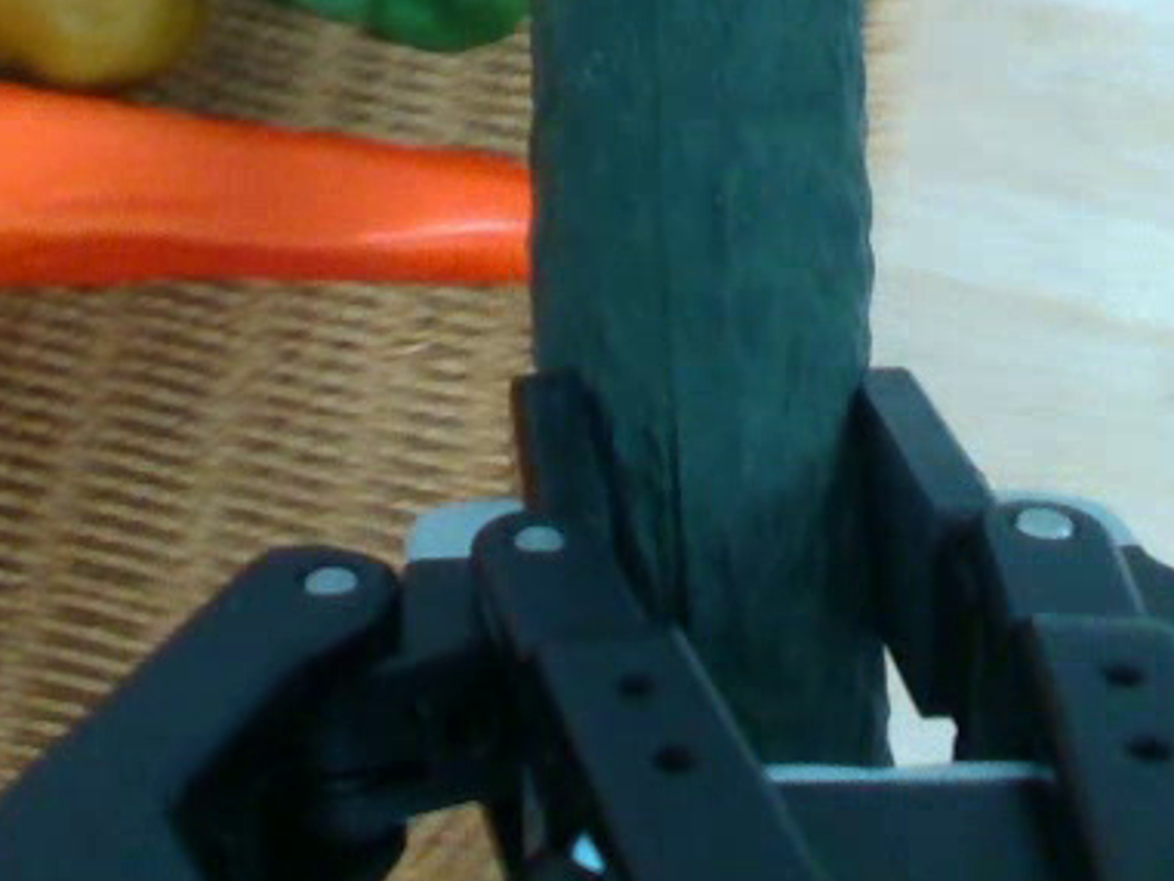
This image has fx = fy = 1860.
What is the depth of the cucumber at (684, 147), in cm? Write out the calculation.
True size ≈ 3.1 cm
Opposite edges: (530, 152), (863, 142)
Size in pixels = √((863 - 530)² + (152 - 142)²) = 333 px
Distance = focal length · true size / size in pixels = 1860 · 3.1 / 333 = 17.3 cm
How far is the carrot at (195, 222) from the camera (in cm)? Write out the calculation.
True size ≈ 3.5 cm
Opposite edges: (195, 118), (195, 281)
Size in pixels = 281 - 118 = 163 px
Distance = focal length · true size / size in pixels = 1860 · 3.5 / 163 = 39.9 cm
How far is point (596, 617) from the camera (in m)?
0.122
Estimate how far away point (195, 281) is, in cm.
40.7
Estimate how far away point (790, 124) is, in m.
0.167
